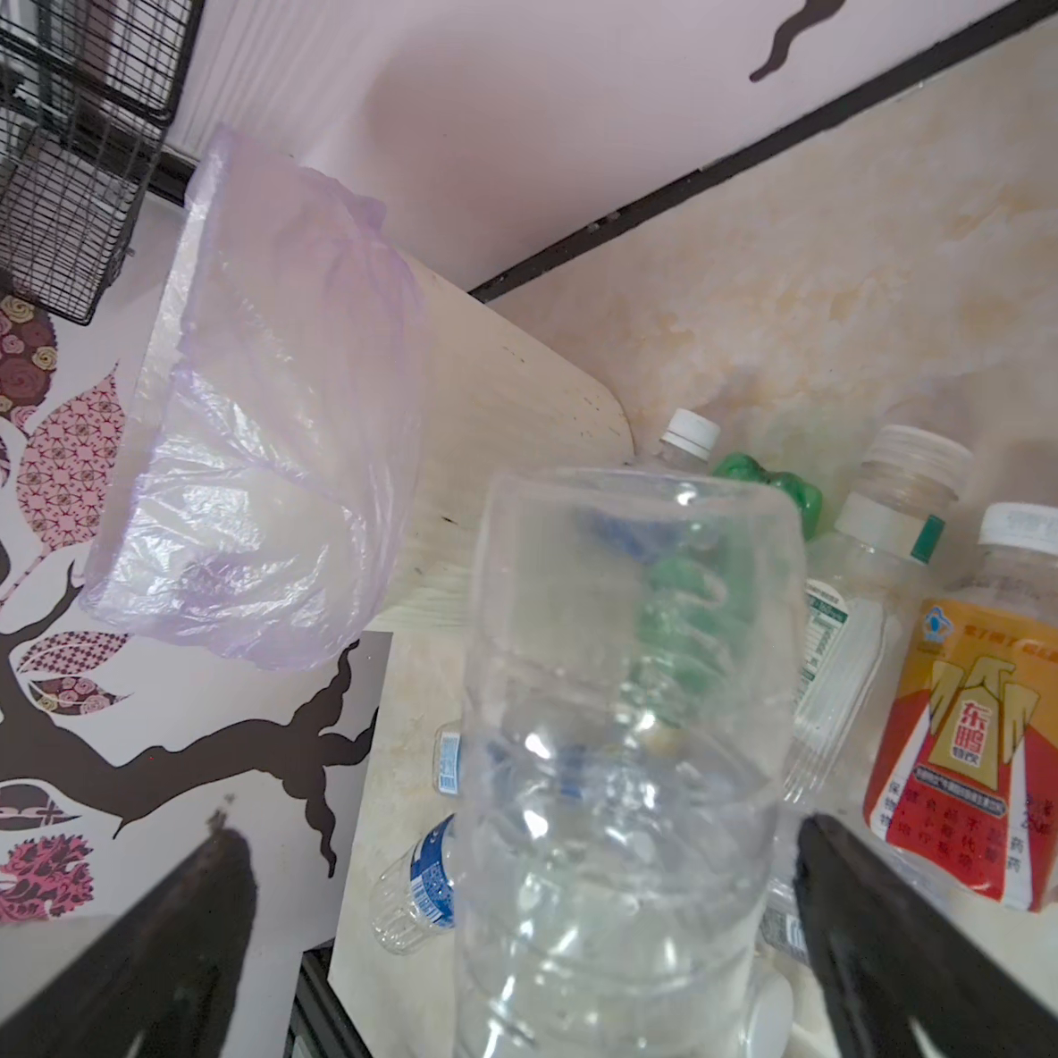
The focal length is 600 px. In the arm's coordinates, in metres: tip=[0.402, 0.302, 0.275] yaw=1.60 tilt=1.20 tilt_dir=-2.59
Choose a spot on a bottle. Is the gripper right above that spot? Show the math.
Bottle: pixel (972, 798)
Going straight down, the gripper lands at: (972, 836)
Error right in the picture ≈ 0.003 m
Error up in the picture ≈ 0.011 m
Picture right, in the arm's axes = (cos(yaw), sin(yaw)) = (cos(1.60), sin(1.60)) = (-0.029, 1.000)
Picture up, in the arm's axes = (-sin(yaw), cos(yaw)) = (-1.000, -0.029)
Move = error right * picture right + error up * picture up = 0.003 * (-0.029, 1.000) + 0.011 * (-1.000, -0.029) = (-0.011, 0.003) m
Goal = tip + move = (0.402, 0.302) + (-0.011, 0.003) = (0.391, 0.305) m
Length of the move = sqrt((-0.011)^2 + 0.003^2) = 0.011 m
Lined up (within 0.02 m)? 0.011 < 0.02, so yes
